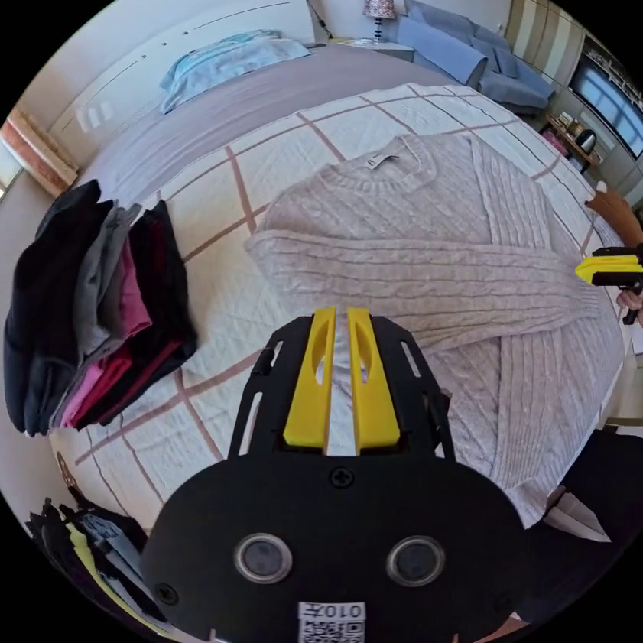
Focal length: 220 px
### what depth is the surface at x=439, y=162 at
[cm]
25.5 cm

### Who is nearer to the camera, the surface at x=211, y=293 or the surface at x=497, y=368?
the surface at x=497, y=368

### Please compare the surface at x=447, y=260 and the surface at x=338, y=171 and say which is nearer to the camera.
the surface at x=447, y=260

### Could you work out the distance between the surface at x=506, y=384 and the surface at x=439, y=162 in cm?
33.9 cm

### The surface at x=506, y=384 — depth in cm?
17.6 cm

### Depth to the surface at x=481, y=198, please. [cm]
23.2 cm

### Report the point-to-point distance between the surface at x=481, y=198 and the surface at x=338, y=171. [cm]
22.1 cm

